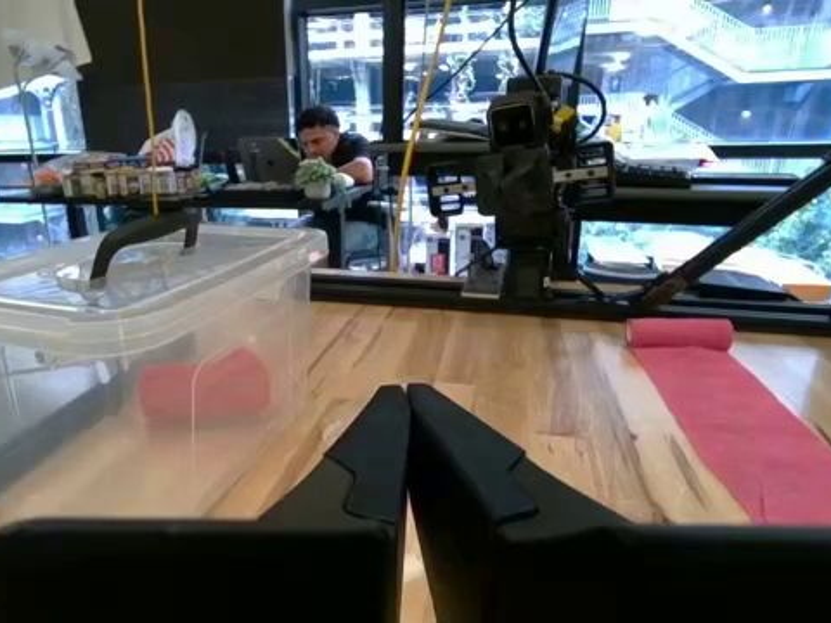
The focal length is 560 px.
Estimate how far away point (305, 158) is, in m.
2.16
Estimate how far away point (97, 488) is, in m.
0.36
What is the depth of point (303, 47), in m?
3.09
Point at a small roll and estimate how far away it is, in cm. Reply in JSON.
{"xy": [653, 331], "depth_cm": 62.1}
